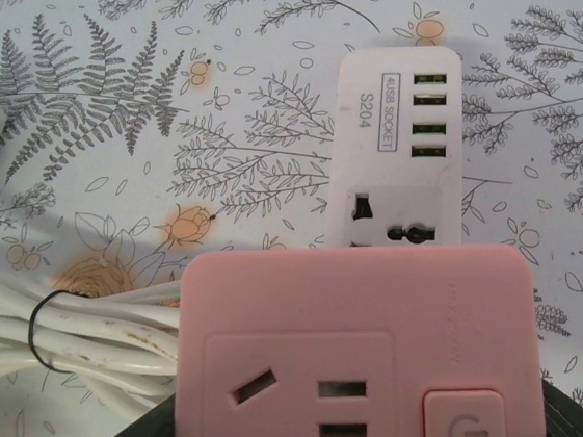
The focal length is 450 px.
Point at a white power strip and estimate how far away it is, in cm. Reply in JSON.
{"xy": [398, 130], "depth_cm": 17.0}
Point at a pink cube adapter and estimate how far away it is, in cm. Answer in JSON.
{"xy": [351, 359], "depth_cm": 7.1}
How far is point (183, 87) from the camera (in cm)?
22.4
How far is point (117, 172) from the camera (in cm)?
21.6
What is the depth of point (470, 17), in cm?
21.5
